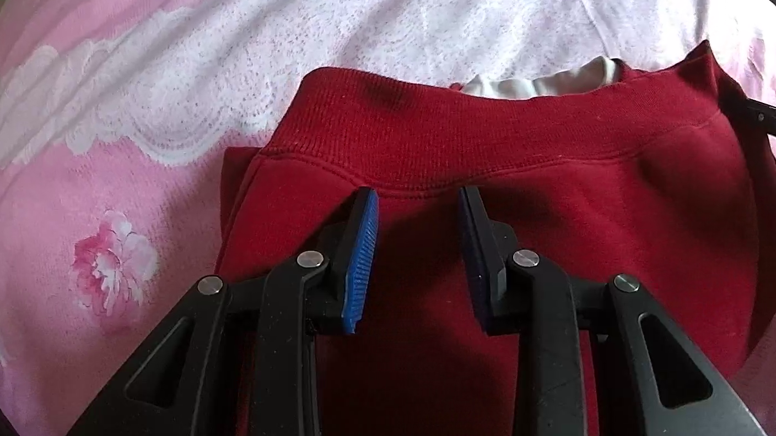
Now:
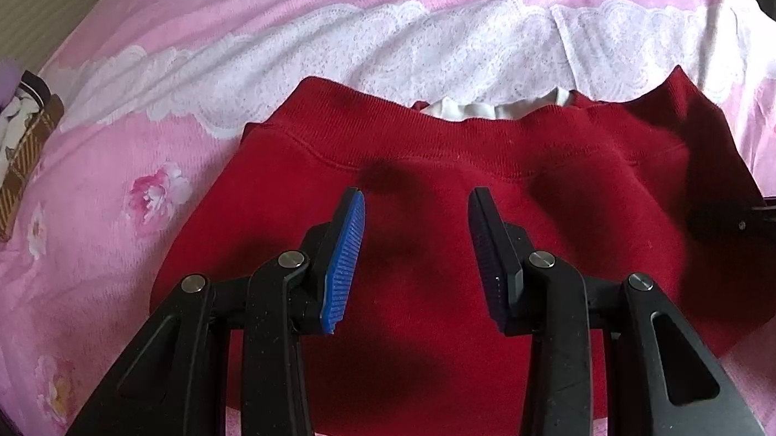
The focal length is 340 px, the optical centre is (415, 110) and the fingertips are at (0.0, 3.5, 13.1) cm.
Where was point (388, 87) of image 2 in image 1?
[398, 64]
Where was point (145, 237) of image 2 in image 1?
[118, 334]
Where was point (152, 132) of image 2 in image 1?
[80, 170]
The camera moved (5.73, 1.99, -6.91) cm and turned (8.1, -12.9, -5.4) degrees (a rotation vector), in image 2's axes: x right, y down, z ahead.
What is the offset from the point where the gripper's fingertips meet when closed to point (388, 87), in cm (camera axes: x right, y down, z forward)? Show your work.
Match in image 1: (398, 64)
Lens distortion: small
Corrected for the turn = (398, 64) rotated by (-8.1, 12.9, 5.4) degrees = (477, 114)
Parallax in x = 477 - 388 = 89 px
Pixels from centre = 477 - 415 = 62 px
Depth = (focal length × move right - pixels from centre × move ahead) / parallax = (340 × 5.73 - 62 × (-6.91)) / 89 = (1948.2 - (-428.42)) / 89 = 2376.62 / 89 = 26.7 cm
Right of the camera = (x - centre x) × depth / focal length = (388 - 415) × 26.7 / 340 = -2.1 cm
Down from the camera = (y - centre y) × depth / focal length = (87 - 110) × 26.7 / 340 = -1.8 cm
From the fingertips = (right, down, depth) - fingertips = (-2.1, -1.8, 26.7) - (0.0, 3.5, 13.1) = (-2.1, -5.3, 13.6) cm
Between the fingers? no
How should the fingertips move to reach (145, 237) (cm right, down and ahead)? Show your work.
Match in image 1: (118, 334)
Lens distortion: too large to triangulate
Estimated depth ≈ 17.1 cm
Right of the camera ≈ -19.1 cm
Down from the camera ≈ 9.0 cm
From the fingertips = (right, down, depth) - fingertips = (-19.1, 9.0, 17.1) - (0.0, 3.5, 13.1) = (-19.1, 5.5, 4.0) cm
Between the fingers? no
